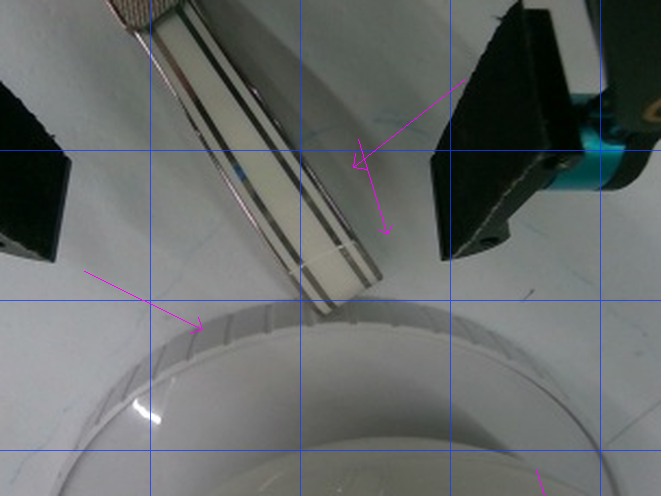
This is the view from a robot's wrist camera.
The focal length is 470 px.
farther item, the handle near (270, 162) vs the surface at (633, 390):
surface at (633, 390)
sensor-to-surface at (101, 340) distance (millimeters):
124
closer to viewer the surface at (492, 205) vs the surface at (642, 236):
surface at (492, 205)
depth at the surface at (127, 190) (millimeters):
113
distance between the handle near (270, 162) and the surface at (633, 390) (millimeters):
123
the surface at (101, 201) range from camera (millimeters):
113
